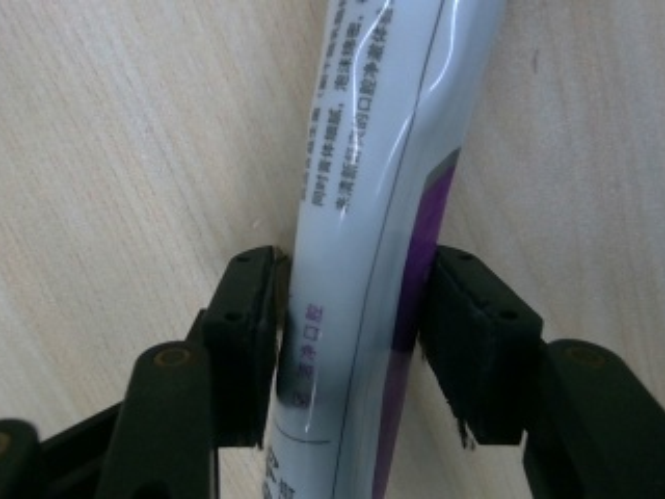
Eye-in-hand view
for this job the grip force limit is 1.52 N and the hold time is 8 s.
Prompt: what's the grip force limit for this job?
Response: 1.52 N

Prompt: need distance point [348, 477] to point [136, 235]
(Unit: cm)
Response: 6.9 cm or so.

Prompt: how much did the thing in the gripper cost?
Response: can't tell from the photo

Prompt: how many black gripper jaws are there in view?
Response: there are two black gripper jaws.

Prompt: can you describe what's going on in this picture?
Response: a shiny white tube with a purple section and printed chinese text is between the black jaws of a gripper. behind it is a light surface with a wood grain look.

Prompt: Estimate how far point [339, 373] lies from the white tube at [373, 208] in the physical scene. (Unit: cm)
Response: Around 2.9 cm.

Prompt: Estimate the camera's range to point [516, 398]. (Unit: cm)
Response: Its depth is about 7.0 cm.

